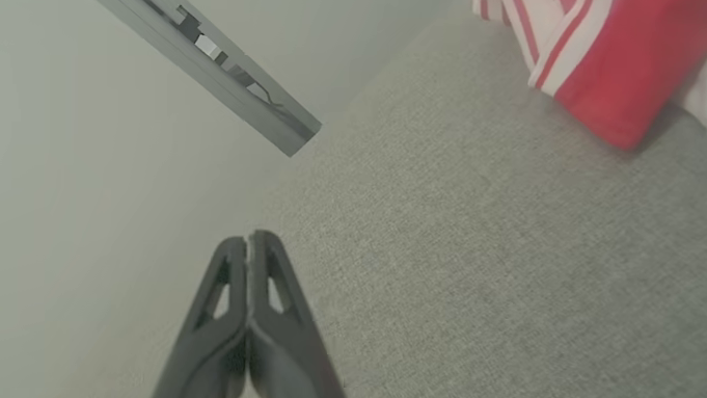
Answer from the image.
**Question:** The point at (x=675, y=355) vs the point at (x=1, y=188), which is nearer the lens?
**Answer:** the point at (x=675, y=355)

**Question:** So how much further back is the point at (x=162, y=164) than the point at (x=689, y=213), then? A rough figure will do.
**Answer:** approx. 51 cm

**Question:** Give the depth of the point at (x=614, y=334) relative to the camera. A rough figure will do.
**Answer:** approx. 18 cm

